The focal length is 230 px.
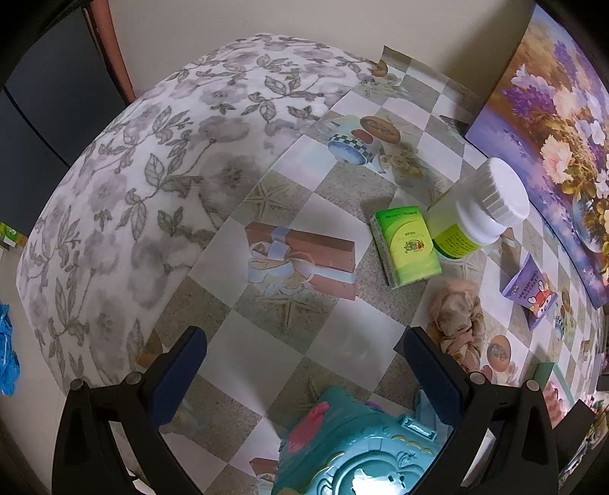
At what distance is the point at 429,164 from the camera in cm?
23.0

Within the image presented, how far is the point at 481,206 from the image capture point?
0.122m

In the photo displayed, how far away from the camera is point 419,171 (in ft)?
0.738

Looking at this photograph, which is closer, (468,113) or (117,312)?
(117,312)

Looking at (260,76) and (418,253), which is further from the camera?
(260,76)

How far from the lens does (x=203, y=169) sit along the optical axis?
20.6cm

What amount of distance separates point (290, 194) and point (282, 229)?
0.035m

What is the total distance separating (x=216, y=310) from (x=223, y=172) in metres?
0.130

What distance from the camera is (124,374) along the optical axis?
5.79 inches

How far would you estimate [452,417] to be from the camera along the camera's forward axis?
0.057 metres

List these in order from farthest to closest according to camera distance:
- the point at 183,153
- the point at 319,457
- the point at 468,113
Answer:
1. the point at 468,113
2. the point at 183,153
3. the point at 319,457

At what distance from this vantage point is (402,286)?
17.9cm

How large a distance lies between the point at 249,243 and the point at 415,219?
0.460 ft

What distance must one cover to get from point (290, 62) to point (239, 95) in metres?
0.127

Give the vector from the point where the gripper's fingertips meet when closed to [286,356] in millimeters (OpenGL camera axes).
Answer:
(-12, -37, -36)

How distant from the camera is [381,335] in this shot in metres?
0.175

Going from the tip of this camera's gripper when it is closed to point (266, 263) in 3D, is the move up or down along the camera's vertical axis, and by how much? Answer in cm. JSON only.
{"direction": "up", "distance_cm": 3.3}

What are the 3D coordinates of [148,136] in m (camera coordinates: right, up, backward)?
(-0.198, 0.160, -0.218)

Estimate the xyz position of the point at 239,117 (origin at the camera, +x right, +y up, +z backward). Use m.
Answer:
(-0.076, 0.170, -0.230)

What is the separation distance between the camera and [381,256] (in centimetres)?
18.9

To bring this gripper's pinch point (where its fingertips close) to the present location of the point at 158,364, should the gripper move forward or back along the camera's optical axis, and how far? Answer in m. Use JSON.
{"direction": "back", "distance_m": 0.060}

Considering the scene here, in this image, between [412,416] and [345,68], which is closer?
[412,416]

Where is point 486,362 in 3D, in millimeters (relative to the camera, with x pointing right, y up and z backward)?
(191, -106, -171)

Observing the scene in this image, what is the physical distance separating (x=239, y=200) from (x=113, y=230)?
0.467 feet

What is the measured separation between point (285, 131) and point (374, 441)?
27.2 cm

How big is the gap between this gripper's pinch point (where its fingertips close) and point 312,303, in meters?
0.049

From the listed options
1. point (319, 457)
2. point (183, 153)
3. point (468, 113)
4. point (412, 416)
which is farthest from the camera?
point (468, 113)
